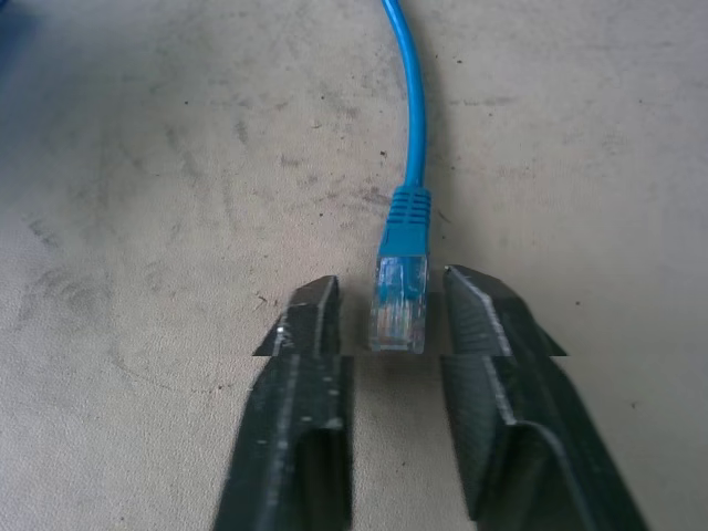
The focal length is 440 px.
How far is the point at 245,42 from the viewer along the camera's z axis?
0.14 metres

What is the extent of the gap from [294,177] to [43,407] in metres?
0.08

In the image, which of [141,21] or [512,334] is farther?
[141,21]

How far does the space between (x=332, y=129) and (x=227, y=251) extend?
45mm

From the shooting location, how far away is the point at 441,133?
121 mm

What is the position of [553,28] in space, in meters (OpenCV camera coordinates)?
(0.062, -0.074, 0.135)

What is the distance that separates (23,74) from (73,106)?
22 mm

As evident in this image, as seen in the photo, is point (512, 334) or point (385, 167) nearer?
point (512, 334)

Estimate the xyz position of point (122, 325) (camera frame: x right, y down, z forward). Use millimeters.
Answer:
(-53, 14, 100)

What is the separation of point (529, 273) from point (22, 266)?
0.12m

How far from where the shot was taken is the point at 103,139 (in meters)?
0.12

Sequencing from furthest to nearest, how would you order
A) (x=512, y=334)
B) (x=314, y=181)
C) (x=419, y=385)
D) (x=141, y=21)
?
(x=141, y=21) → (x=314, y=181) → (x=419, y=385) → (x=512, y=334)

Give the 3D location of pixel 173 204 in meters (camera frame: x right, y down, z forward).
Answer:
(-0.047, -0.016, 0.113)

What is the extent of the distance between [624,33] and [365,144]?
0.293 feet

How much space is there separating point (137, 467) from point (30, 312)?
0.04 m

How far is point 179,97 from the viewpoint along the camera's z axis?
0.13 meters

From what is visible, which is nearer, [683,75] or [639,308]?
[639,308]

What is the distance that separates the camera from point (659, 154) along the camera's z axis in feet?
0.39

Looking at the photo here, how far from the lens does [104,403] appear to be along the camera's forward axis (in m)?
0.09

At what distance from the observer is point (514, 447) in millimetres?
60

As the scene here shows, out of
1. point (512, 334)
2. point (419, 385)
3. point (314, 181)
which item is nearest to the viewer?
point (512, 334)

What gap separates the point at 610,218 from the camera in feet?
0.36

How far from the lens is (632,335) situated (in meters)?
0.10
